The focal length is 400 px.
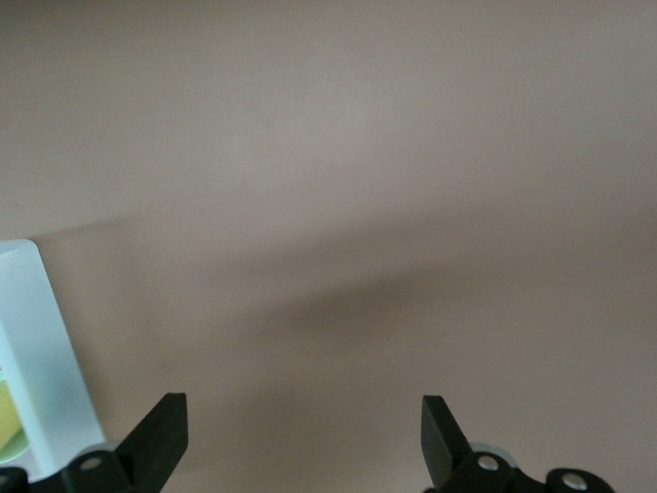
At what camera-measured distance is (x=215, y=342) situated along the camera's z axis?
0.492 meters

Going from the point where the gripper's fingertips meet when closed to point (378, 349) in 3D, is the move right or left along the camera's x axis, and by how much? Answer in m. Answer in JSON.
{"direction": "right", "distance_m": 0.068}

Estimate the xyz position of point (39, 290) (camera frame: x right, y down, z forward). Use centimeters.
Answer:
(-32.8, 4.4, 44.2)

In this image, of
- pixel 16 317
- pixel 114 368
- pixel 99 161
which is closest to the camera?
pixel 16 317

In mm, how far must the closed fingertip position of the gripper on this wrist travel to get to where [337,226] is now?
310

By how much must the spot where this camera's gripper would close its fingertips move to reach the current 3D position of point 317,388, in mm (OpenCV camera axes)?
(-7, 113, 341)

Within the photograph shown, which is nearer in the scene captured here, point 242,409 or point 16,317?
point 16,317

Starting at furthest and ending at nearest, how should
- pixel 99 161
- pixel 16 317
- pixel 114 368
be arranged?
pixel 114 368, pixel 99 161, pixel 16 317

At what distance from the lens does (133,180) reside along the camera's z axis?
1.477 ft

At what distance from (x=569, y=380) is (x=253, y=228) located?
43.7cm

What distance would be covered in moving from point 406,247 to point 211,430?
345 mm

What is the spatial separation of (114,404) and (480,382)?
46.6 centimetres

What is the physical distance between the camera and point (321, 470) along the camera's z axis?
1.708 feet

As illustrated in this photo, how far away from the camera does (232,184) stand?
448mm

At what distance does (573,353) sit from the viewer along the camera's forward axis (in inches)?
19.41

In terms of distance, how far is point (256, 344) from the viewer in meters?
0.492

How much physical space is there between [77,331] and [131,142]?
237 mm

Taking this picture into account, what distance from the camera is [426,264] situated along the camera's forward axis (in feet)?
1.547

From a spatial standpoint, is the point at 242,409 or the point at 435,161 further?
the point at 242,409

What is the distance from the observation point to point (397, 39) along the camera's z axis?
1.374 feet

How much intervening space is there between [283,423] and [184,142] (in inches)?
14.41

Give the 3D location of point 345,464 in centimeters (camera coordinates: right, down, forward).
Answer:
(1.8, 28.1, 52.0)

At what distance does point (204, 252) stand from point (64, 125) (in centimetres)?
20.3

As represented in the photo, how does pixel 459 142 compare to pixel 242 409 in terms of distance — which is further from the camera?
pixel 242 409

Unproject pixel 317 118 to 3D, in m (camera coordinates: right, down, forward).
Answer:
(-0.015, -0.145, 0.435)

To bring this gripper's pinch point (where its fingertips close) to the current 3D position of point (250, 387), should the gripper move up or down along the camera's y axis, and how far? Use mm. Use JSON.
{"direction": "down", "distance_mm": 112}

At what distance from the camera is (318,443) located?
1.692 ft
